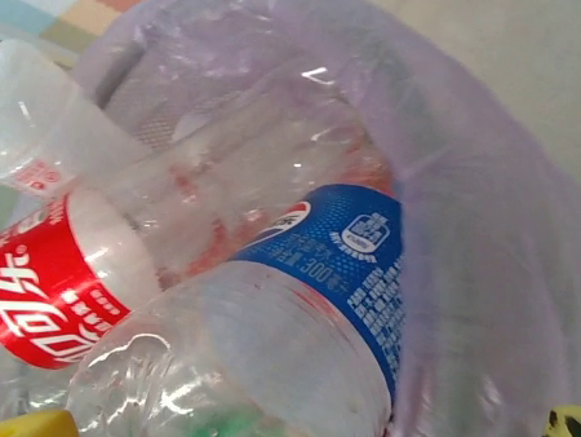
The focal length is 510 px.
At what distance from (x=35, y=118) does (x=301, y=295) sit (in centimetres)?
12.9

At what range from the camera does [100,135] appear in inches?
8.19

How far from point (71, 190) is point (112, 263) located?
0.041m

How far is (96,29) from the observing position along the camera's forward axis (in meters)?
0.739

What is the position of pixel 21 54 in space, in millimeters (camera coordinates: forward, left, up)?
(195, 101, 61)

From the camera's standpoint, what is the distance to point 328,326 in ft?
0.395

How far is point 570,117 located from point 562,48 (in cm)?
5.4

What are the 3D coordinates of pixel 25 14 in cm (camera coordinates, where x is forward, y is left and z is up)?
(72.0, 36.8, 28.1)

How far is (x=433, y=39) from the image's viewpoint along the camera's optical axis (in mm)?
458

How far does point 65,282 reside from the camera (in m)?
0.179

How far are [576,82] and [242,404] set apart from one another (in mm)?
358

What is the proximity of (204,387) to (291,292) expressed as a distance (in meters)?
0.030

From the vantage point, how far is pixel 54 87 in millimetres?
196

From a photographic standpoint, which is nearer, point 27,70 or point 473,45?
point 27,70

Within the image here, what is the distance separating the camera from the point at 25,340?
0.183 meters

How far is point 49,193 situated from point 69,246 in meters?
0.046

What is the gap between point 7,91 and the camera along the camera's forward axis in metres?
0.187

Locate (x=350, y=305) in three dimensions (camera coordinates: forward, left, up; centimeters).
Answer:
(12.4, -1.5, -2.2)

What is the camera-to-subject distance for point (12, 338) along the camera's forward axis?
18.2 cm

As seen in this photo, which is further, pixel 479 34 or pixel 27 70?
pixel 479 34
